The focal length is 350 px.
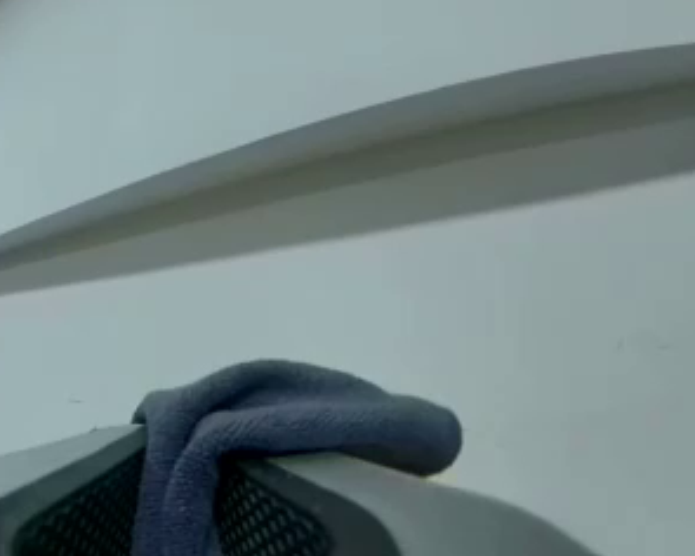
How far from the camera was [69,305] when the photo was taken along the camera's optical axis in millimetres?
786

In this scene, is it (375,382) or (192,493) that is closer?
(192,493)

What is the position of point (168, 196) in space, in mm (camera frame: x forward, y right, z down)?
(706, -383, -183)

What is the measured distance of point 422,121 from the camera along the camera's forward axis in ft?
2.010

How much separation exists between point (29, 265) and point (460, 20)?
128.6 centimetres

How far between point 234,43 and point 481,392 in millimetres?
759

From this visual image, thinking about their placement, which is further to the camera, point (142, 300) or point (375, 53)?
point (142, 300)

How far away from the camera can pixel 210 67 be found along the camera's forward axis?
58.0 centimetres

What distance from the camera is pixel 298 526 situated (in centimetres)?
6.9

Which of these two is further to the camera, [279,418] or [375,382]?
[375,382]

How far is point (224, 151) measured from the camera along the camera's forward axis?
1.851 feet

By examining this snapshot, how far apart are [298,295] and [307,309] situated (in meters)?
0.033

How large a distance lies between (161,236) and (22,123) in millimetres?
601

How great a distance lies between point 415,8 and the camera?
0.531m

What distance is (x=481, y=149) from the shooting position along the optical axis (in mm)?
657

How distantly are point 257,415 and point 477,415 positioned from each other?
24.98 inches

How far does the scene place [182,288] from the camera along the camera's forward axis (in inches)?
28.79

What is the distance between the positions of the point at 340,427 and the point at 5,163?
3.884ft

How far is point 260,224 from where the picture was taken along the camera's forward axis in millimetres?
711

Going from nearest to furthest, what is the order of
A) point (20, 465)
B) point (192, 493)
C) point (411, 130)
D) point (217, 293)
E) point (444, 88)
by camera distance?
point (20, 465) < point (192, 493) < point (444, 88) < point (411, 130) < point (217, 293)

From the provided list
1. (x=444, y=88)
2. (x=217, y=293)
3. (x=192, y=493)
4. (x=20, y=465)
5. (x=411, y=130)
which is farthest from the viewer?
(x=217, y=293)

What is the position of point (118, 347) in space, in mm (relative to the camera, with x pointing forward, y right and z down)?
(751, -547, 187)

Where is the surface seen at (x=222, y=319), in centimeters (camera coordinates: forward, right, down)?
(71.3, -25.2, 8.9)
